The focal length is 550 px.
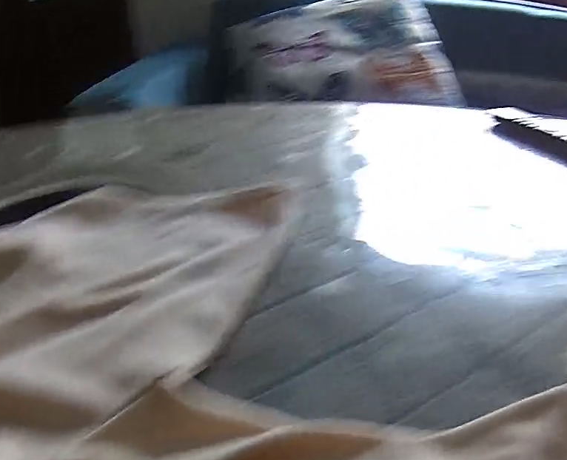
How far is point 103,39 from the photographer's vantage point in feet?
7.352

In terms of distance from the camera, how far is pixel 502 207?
0.395 meters

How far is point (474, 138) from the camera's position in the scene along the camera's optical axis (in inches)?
20.73

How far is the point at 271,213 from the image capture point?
37.5cm

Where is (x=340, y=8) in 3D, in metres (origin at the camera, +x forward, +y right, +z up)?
(1.630, 0.160, 0.707)

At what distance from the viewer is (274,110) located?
633 millimetres

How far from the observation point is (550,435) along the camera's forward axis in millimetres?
178

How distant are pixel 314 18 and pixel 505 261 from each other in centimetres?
146.8

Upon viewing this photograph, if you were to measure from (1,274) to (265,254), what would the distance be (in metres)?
0.192

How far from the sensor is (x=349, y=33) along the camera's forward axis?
5.194ft

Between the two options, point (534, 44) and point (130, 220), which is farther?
point (534, 44)

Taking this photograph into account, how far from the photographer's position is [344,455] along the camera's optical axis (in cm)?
18.5

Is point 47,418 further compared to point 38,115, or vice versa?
point 38,115

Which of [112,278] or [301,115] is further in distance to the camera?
[301,115]

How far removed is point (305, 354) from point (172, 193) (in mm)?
234

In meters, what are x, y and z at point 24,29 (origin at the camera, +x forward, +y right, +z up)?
(2.321, -1.235, 1.026)

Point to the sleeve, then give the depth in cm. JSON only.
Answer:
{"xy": [517, 444], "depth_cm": 17.8}

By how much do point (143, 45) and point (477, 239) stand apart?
6.593 ft
